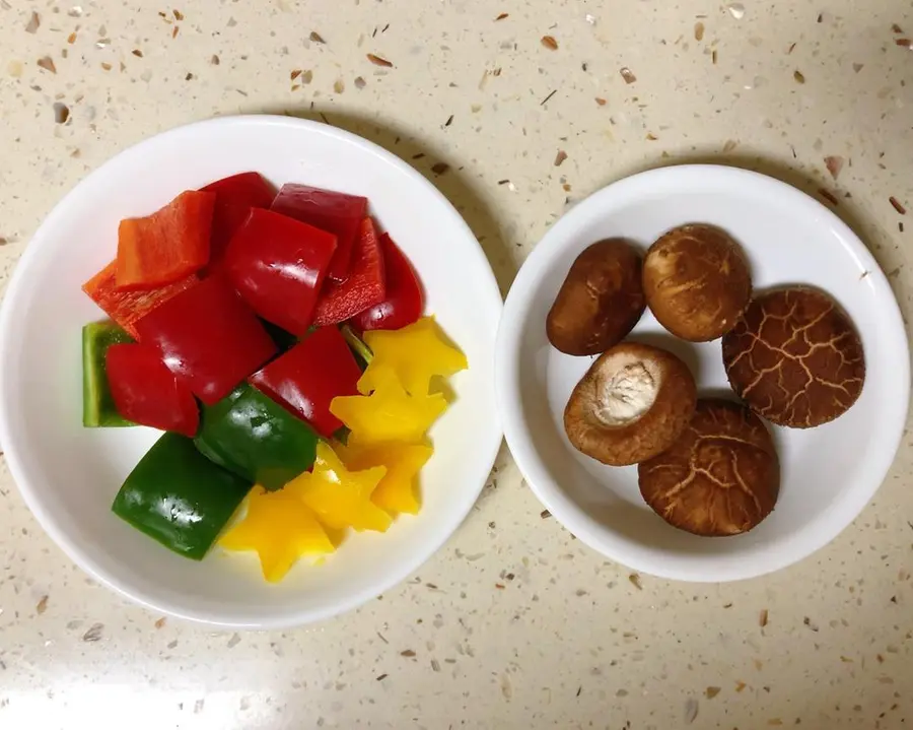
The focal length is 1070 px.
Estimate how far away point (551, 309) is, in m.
0.362
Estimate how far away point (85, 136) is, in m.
0.392
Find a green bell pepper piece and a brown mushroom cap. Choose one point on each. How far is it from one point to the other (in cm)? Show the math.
Green bell pepper piece: pixel (180, 496), depth ≈ 36.1 cm
Brown mushroom cap: pixel (795, 357), depth ≈ 35.2 cm
Difference in the image plane ≈ 21.0 cm
Depth difference = 36.1 - 35.2 = 0.9 cm
Straight-line distance = sqrt(difference in the image plane^2 + depth difference^2) = sqrt(21.0^2 + 0.9^2) = 21.0 cm
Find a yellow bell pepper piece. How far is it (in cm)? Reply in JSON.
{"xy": [389, 414], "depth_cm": 35.7}
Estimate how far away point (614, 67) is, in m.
0.383
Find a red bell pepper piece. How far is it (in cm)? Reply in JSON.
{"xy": [208, 338], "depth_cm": 35.6}
